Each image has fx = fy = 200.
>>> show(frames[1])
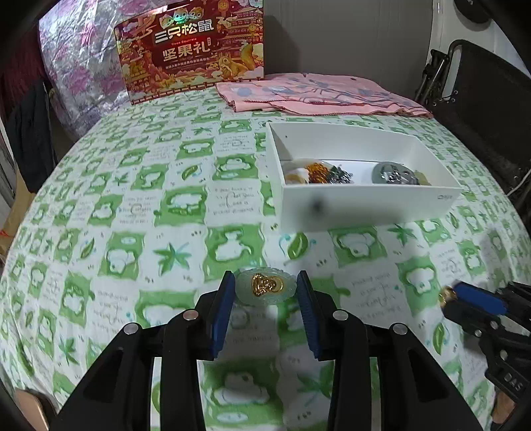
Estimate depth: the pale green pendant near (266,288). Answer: About 12.3 cm.
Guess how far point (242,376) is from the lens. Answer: About 8.9 cm.
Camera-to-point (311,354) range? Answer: About 9.7 cm.
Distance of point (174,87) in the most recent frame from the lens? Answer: About 41.2 cm.
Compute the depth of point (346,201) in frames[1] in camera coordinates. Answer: About 12.8 cm.
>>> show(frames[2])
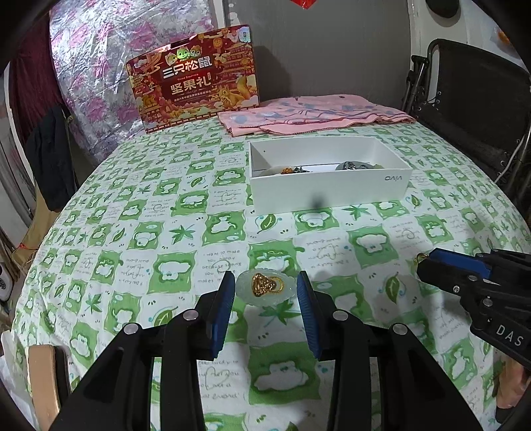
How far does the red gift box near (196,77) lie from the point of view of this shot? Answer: About 44.6 cm.
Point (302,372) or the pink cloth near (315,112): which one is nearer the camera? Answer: Point (302,372).
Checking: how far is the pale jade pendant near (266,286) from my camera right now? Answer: About 12.3 cm.
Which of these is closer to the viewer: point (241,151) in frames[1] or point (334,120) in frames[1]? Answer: Point (241,151) in frames[1].
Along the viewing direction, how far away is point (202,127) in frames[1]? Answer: About 25.5 cm.
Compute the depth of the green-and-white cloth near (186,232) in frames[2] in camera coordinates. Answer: About 20.2 cm.
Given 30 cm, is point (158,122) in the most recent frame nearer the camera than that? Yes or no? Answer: No.
